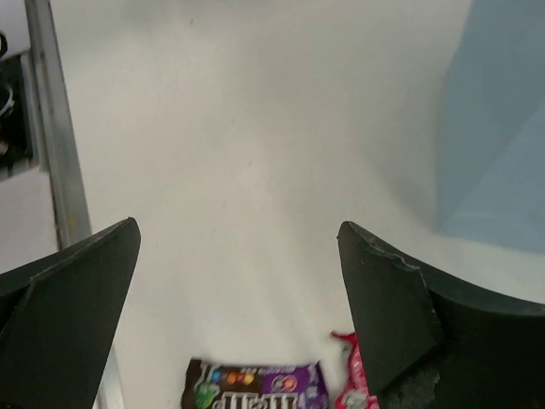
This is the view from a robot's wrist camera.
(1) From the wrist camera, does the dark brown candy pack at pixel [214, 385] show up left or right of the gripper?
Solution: left
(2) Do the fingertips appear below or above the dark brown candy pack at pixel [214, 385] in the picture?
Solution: above
